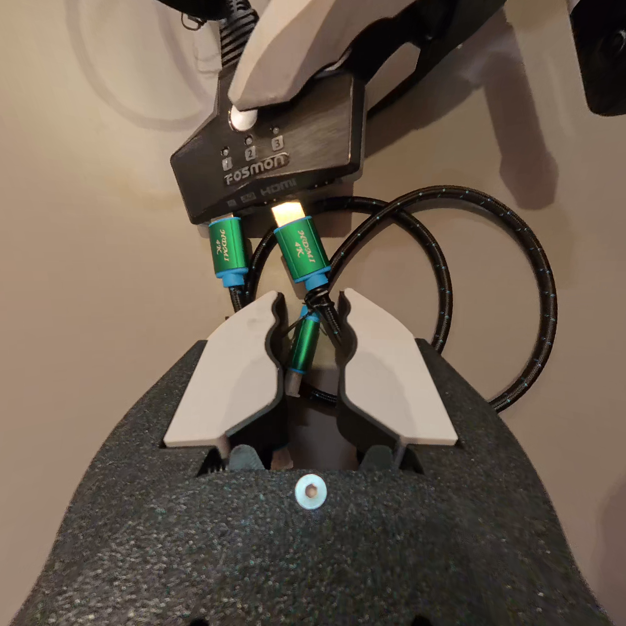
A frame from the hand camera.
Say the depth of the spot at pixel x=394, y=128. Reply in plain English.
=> In this image, the depth of the spot at pixel x=394, y=128 is roughly 158 millimetres.
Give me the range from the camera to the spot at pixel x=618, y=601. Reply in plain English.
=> The range from the camera to the spot at pixel x=618, y=601 is 149 millimetres.
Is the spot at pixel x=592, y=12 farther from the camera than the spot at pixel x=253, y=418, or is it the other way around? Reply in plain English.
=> Out of the spot at pixel x=592, y=12 and the spot at pixel x=253, y=418, the one further from the camera is the spot at pixel x=592, y=12.
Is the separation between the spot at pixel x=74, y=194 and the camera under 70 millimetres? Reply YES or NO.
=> NO
